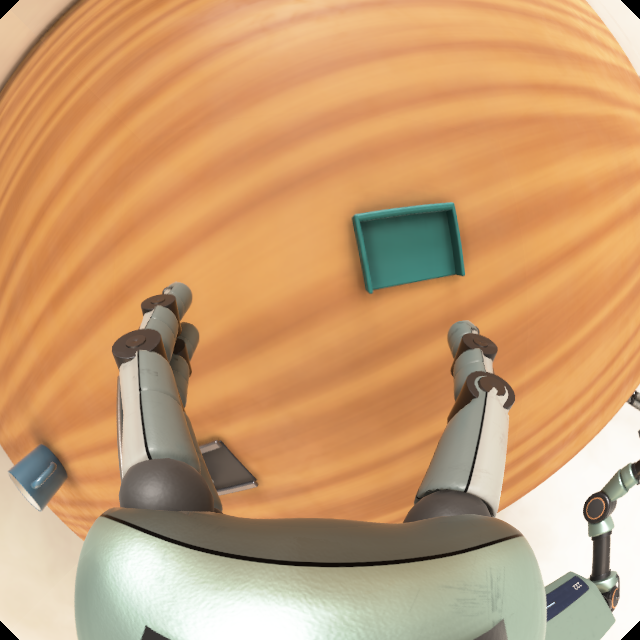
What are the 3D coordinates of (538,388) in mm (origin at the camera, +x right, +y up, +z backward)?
(225, -71, -201)

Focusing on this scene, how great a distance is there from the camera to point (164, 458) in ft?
0.127

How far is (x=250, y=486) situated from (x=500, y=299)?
0.919ft

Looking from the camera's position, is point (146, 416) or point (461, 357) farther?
point (461, 357)

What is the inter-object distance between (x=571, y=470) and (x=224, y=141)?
2677 millimetres

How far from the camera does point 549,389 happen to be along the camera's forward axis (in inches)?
7.95

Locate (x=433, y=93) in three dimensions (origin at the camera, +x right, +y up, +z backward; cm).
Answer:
(8.7, 17.3, -13.6)

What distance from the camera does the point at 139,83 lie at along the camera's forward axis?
0.126 m

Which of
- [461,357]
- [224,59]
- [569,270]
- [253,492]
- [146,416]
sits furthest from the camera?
[253,492]

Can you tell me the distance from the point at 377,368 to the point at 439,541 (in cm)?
16.7

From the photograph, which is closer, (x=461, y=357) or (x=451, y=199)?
(x=461, y=357)

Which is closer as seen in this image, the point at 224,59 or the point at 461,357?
the point at 461,357

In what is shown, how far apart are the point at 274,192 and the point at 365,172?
2.45 inches

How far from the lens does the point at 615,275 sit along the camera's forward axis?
0.168 meters

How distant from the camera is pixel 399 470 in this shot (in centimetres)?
22.1

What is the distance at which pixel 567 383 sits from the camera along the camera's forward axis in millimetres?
201

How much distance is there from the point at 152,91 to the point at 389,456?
0.388m

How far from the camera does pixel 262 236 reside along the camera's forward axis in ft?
0.548

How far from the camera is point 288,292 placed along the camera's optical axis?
177mm

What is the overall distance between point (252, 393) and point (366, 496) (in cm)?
16.6

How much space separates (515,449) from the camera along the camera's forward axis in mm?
222

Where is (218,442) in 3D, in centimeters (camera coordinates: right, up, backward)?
(-8.9, -10.8, -20.4)

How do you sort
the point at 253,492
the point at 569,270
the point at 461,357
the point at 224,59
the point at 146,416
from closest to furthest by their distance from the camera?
1. the point at 146,416
2. the point at 461,357
3. the point at 224,59
4. the point at 569,270
5. the point at 253,492
